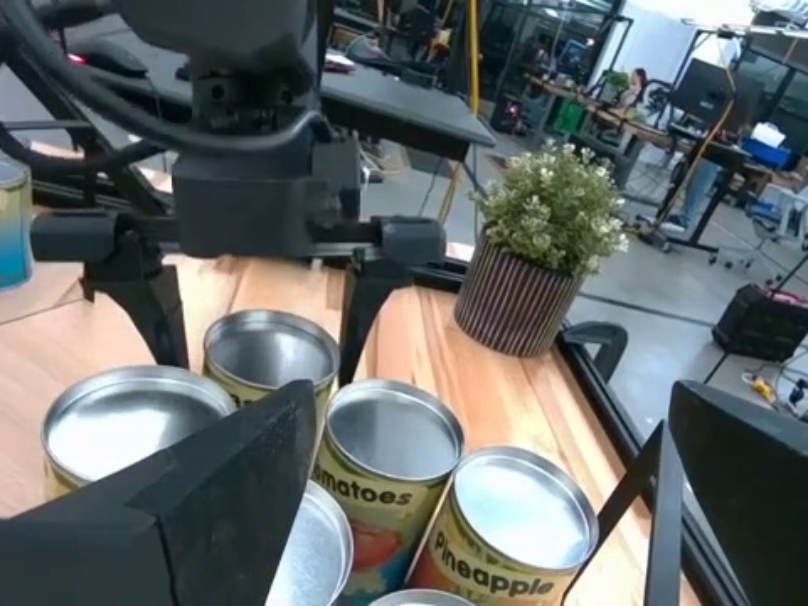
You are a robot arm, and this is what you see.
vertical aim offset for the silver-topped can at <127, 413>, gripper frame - Down 2.3 inches
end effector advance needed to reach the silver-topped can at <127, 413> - 3.5 inches
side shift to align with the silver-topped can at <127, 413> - Left 5.5 inches
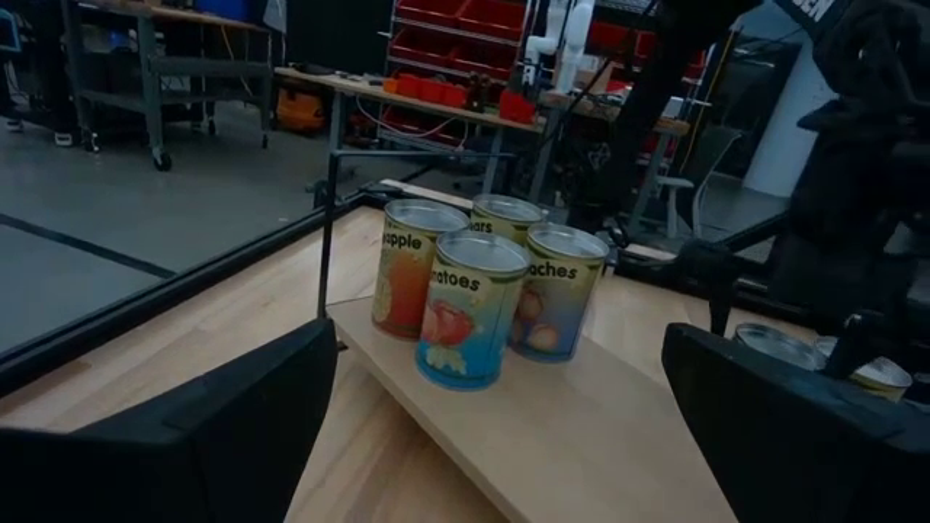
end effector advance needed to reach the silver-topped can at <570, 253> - 9.5 inches
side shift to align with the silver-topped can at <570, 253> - Right 2.6 inches
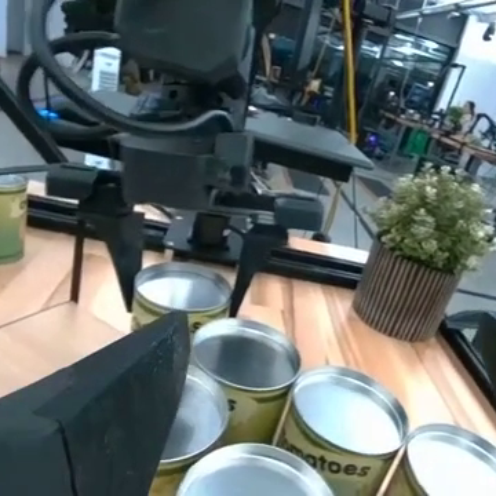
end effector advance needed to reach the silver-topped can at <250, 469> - 2.1 inches
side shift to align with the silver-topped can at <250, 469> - Left 1.3 inches
